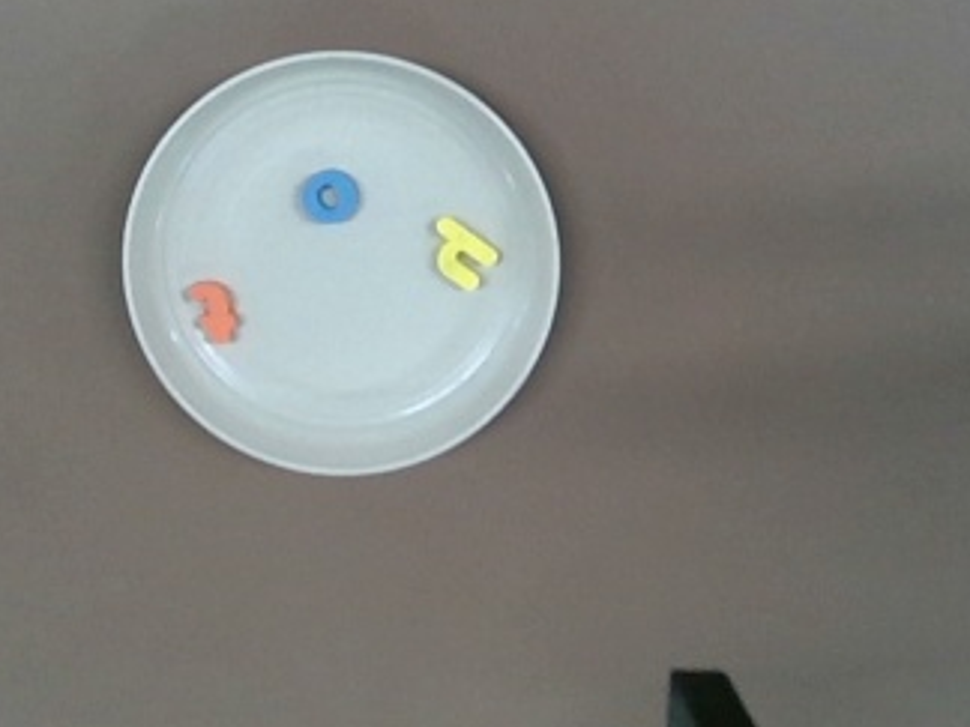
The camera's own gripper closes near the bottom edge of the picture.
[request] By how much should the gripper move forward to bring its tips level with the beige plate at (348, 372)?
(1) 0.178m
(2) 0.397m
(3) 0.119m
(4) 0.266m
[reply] 2
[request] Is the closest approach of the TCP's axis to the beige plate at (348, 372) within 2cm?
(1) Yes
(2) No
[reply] 2
